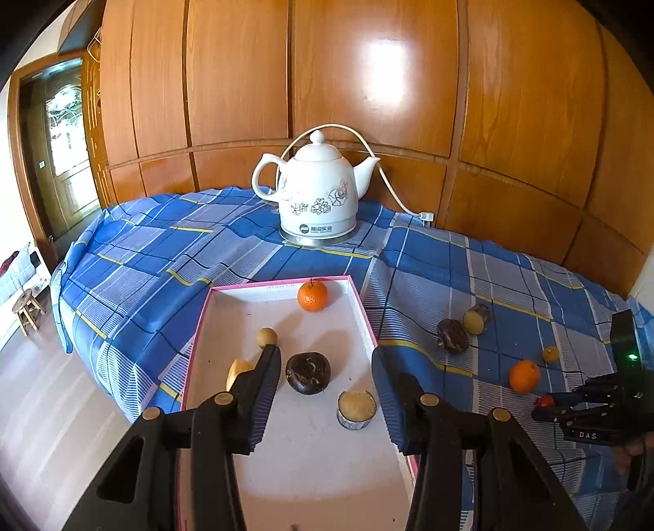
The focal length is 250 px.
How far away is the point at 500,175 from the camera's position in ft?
1.353

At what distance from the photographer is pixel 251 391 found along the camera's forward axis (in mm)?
81

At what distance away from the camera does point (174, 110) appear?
22.24 inches

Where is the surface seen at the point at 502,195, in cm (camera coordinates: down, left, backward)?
(-20.1, -40.0, -43.6)

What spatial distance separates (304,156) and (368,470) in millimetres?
441

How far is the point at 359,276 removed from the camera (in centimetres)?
36.8

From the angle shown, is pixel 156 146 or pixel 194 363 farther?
pixel 156 146

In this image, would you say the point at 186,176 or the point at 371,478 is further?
the point at 186,176

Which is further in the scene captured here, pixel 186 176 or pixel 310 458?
pixel 186 176

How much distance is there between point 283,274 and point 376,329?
16.8cm

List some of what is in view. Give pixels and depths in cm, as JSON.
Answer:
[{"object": "pink tray", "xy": [344, 320], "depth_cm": 30.4}]

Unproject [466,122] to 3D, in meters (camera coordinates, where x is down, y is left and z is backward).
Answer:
(-0.336, -0.291, -0.377)

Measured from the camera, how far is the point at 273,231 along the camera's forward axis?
1.601 feet

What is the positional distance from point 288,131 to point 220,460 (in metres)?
0.650

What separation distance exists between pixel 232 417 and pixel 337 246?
38.1 centimetres

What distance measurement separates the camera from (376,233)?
0.491 m

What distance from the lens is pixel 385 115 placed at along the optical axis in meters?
0.438

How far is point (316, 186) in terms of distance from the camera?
38.7 cm
